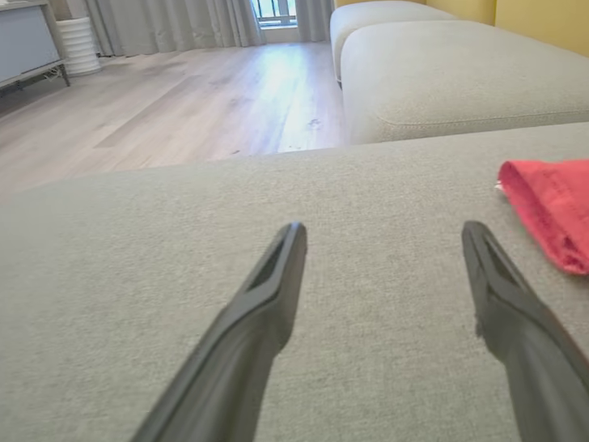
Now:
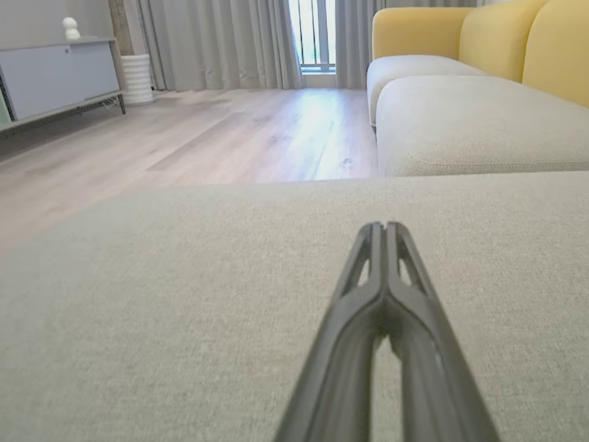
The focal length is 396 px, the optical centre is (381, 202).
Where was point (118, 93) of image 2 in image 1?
[59, 63]
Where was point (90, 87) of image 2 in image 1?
[24, 60]
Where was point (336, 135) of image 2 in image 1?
[301, 94]
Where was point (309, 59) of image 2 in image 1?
[267, 12]
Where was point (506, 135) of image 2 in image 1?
[481, 86]
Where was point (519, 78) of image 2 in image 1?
[492, 21]
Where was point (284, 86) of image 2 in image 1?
[242, 43]
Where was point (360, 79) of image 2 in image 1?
[324, 31]
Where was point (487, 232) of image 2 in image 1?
[466, 216]
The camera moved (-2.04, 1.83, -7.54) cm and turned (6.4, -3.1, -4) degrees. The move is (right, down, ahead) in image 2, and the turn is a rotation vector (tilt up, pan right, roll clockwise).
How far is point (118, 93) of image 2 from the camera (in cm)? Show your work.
Match in image 1: (59, 63)
Lens distortion: too large to triangulate
Depth ≈ 259.2 cm
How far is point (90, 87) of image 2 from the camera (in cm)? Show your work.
Match in image 1: (24, 60)
Lens distortion: too large to triangulate
Depth ≈ 230.8 cm
